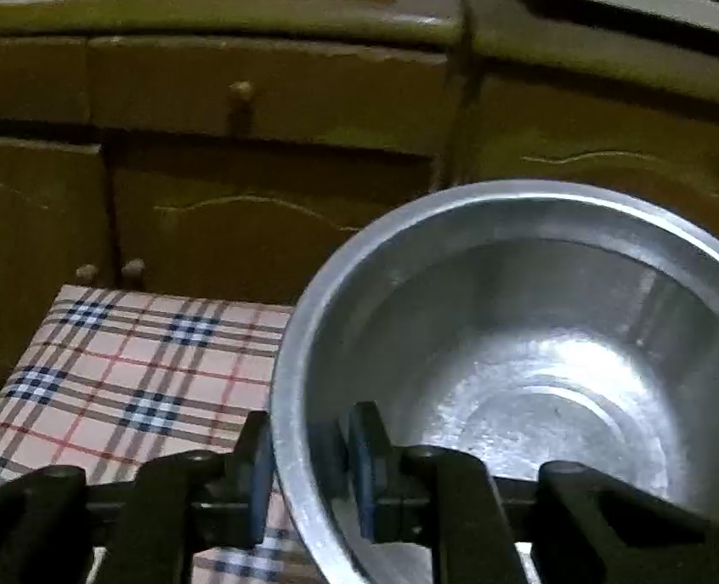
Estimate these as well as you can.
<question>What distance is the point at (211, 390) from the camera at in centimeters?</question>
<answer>46.7</answer>
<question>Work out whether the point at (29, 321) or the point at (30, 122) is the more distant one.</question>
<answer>point at (29, 321)</answer>
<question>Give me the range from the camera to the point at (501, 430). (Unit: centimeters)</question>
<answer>20.5</answer>
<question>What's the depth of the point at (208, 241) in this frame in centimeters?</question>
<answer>70.7</answer>
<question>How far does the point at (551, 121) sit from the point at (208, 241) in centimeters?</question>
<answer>39.6</answer>
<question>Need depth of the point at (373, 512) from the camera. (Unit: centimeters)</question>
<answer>10.4</answer>
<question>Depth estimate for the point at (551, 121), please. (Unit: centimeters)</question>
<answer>58.2</answer>
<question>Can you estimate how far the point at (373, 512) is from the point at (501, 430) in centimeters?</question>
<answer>11.1</answer>
